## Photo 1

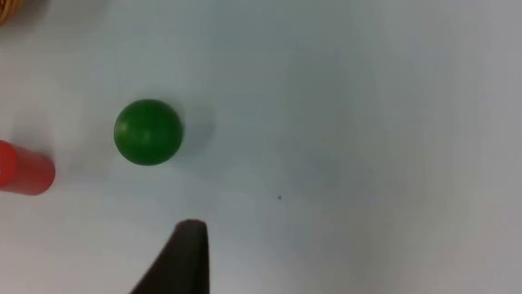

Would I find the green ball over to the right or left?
left
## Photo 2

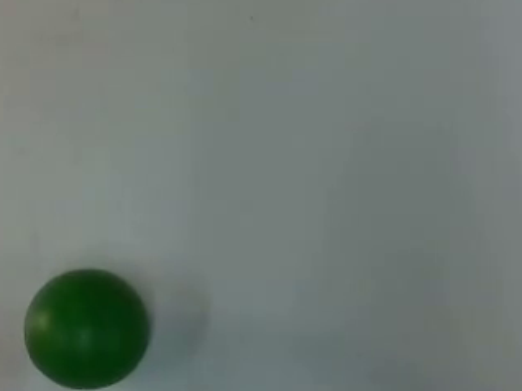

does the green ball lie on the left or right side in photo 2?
left
